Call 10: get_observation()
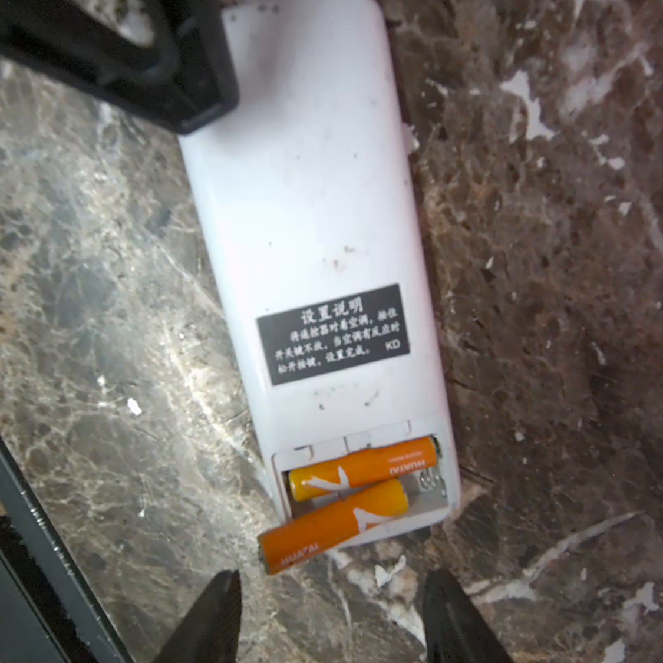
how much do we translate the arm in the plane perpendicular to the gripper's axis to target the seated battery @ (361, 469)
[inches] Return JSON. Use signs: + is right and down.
{"right_in": 0.4, "down_in": -0.6}
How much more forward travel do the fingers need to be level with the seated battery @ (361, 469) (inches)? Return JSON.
{"result_in": 0.9}
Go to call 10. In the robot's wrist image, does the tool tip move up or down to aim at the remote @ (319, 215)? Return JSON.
{"result": "up"}
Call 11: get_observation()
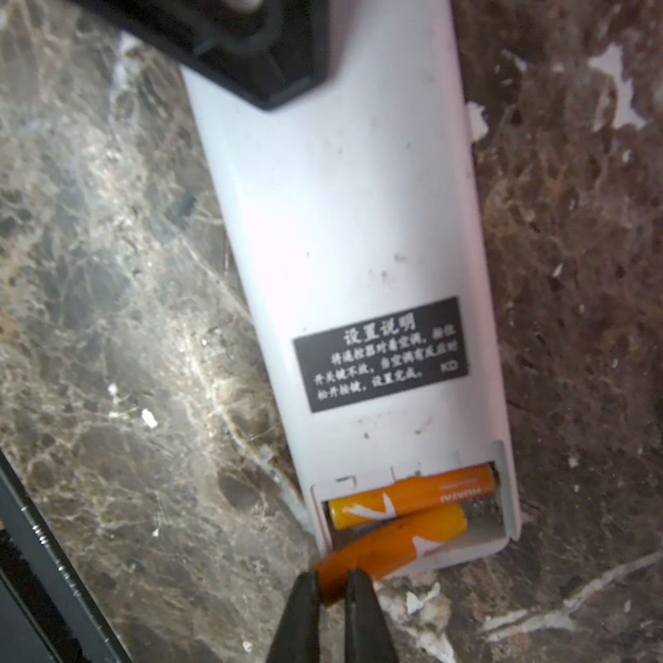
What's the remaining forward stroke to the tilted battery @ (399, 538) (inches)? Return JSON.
{"result_in": 0.3}
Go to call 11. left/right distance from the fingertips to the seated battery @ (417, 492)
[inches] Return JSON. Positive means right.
{"right_in": 0.9}
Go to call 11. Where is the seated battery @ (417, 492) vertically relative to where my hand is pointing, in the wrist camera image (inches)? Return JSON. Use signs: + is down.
{"down_in": -0.7}
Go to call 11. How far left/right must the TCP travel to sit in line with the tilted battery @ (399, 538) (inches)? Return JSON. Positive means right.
{"right_in": 0.7}
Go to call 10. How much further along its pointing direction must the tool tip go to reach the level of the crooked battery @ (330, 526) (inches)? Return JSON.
{"result_in": 0.6}
